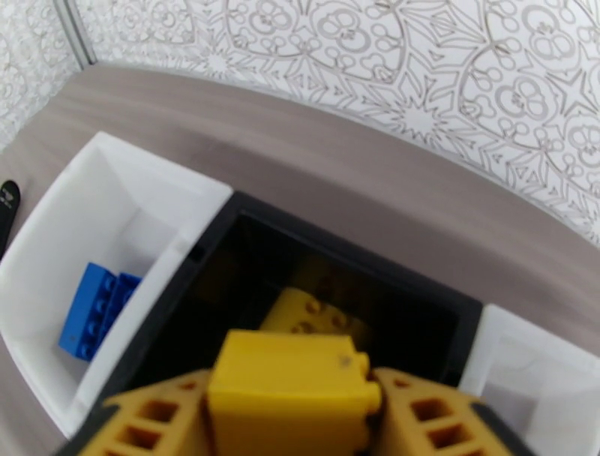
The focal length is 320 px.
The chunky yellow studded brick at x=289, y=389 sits 2cm from the gripper's fingertips.
